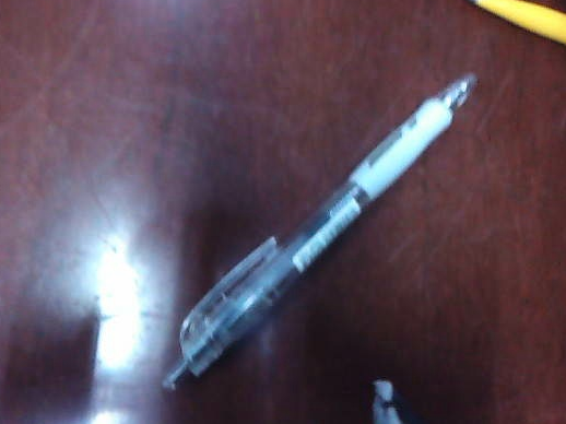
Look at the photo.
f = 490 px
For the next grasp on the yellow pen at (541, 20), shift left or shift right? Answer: right
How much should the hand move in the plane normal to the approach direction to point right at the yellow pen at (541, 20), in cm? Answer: 12.0 cm right; 4.7 cm up
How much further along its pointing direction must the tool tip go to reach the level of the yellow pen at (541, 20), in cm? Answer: ~12.3 cm
